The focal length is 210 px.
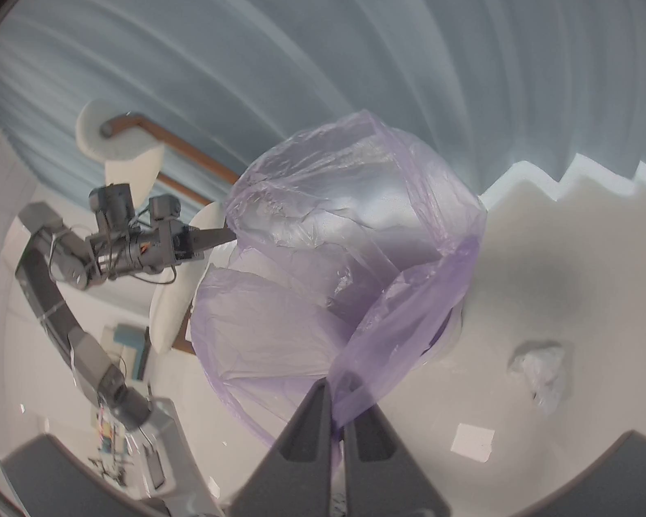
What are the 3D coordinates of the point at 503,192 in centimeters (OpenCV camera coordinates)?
(49.1, -19.1, 45.7)

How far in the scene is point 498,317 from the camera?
0.36 metres

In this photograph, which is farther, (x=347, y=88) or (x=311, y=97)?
(x=311, y=97)

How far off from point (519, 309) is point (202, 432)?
151.2 centimetres

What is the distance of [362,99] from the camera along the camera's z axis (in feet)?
1.22

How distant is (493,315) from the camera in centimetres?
36.7

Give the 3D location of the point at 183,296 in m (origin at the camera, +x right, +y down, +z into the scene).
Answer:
(-0.265, 0.067, 0.361)

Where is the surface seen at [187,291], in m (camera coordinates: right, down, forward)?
(-0.259, 0.058, 0.367)

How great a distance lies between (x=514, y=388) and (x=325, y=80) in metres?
0.69

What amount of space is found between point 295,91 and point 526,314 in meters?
0.72

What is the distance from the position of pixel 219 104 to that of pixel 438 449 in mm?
1014

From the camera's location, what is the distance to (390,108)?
0.40 metres

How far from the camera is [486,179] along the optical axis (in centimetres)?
43.1

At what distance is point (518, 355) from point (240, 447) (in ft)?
3.28

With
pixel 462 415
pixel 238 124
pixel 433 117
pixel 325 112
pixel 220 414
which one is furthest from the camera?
pixel 220 414

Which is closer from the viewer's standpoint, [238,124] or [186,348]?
[186,348]

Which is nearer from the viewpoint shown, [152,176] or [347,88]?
[347,88]

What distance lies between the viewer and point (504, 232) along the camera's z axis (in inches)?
16.55

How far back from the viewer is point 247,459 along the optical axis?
59.6 centimetres

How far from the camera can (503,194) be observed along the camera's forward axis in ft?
1.49

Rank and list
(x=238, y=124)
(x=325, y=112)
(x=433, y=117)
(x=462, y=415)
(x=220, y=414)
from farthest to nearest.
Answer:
(x=220, y=414), (x=238, y=124), (x=325, y=112), (x=433, y=117), (x=462, y=415)

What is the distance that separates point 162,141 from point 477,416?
0.85m

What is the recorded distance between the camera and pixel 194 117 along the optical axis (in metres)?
0.50
